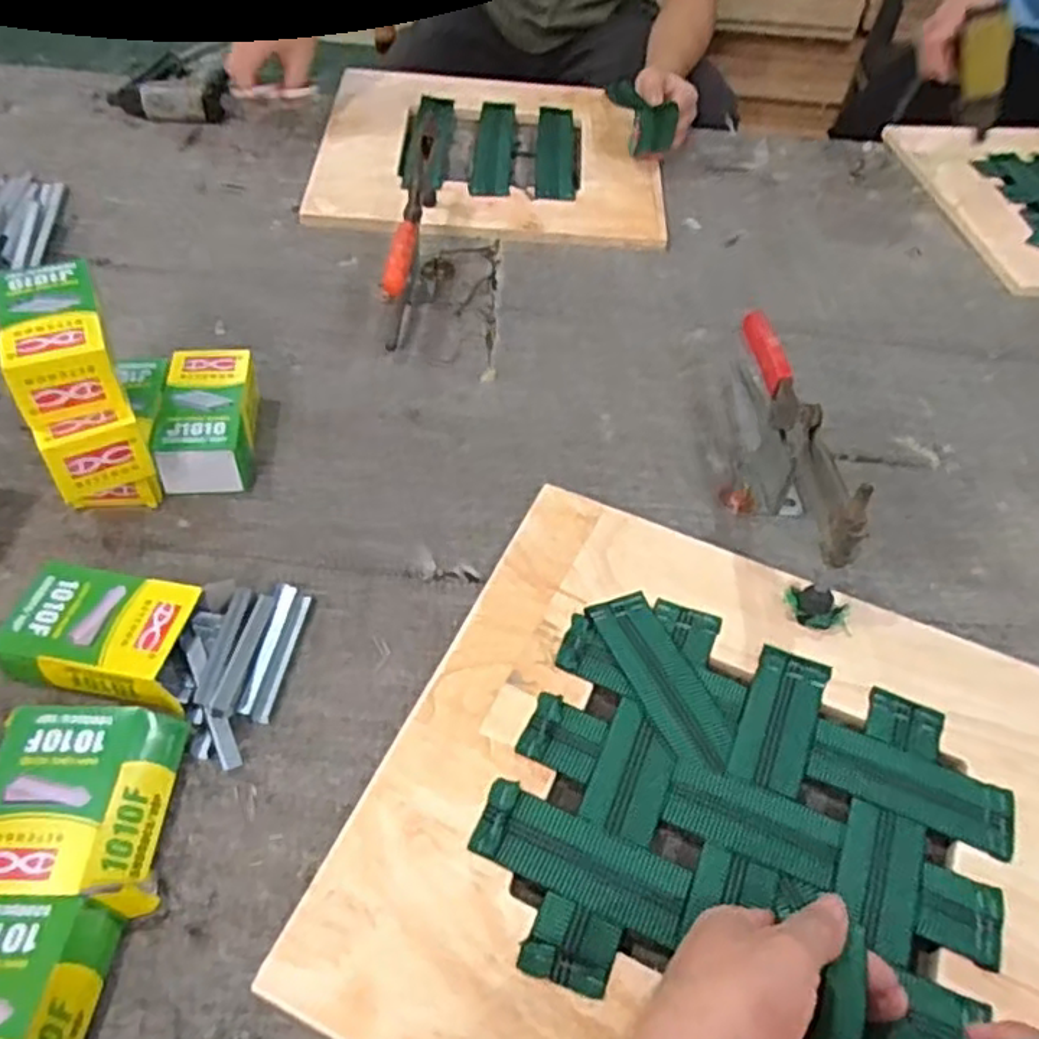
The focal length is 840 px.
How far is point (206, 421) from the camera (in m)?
0.661
